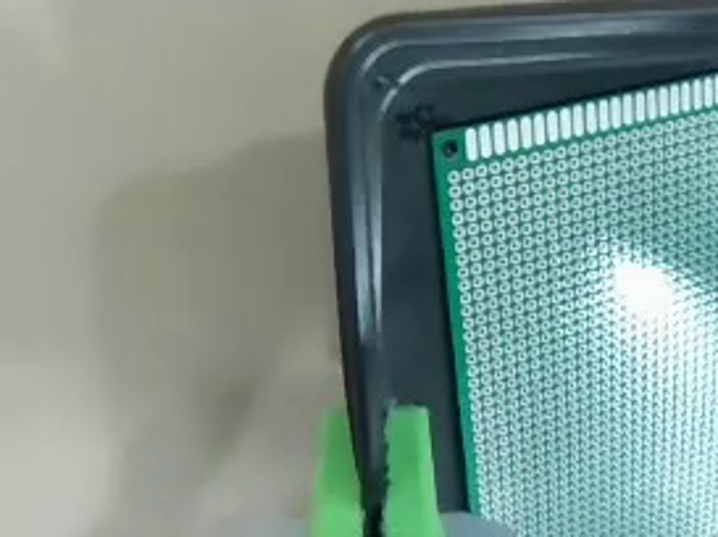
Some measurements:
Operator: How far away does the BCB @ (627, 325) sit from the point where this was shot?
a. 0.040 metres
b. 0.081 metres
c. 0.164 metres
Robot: c.
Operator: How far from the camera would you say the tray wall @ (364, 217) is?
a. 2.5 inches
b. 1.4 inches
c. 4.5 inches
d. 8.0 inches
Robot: c.
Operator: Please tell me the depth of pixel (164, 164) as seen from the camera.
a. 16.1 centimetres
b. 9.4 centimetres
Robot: a.
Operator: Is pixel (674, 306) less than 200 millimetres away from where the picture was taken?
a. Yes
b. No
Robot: a.
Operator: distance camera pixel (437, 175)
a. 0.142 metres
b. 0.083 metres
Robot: a.
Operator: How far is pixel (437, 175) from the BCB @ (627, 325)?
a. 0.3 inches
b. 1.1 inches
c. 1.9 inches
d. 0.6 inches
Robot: c.
